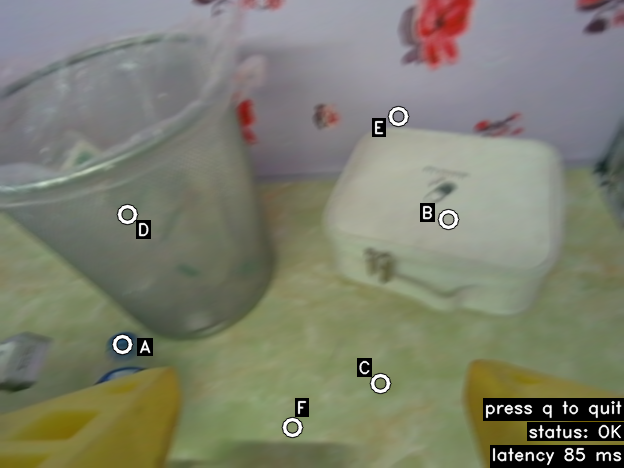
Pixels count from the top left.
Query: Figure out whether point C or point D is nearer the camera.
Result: point D
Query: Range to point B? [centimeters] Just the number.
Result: 42.9
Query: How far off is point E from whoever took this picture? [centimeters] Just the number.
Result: 58.5
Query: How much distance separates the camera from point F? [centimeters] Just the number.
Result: 39.3
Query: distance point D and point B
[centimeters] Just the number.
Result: 32.7
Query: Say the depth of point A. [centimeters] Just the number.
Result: 46.0
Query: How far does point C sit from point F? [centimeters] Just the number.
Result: 10.4
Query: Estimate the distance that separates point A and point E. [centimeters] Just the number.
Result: 49.8
